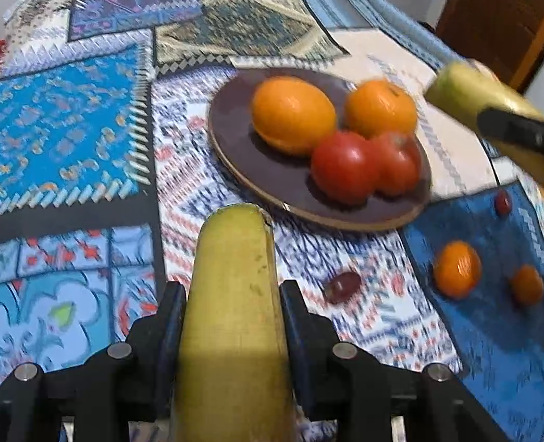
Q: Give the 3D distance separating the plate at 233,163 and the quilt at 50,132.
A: 17.1 centimetres
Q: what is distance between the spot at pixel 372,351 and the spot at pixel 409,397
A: 11.0 centimetres
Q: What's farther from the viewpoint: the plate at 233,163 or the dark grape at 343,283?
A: the plate
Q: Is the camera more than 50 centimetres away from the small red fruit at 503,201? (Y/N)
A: N
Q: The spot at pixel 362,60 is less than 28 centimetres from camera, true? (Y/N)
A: N
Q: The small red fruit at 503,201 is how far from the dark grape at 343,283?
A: 21.8 centimetres
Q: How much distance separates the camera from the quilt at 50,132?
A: 22.3 centimetres
